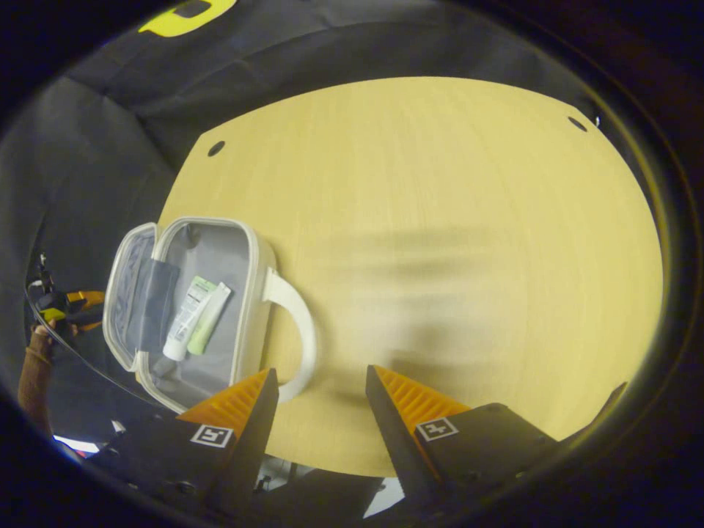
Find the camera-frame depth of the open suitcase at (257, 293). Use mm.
About 212 millimeters.
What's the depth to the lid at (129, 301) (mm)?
The depth is 300 millimeters.
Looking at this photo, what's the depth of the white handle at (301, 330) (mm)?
Approximately 196 millimeters.
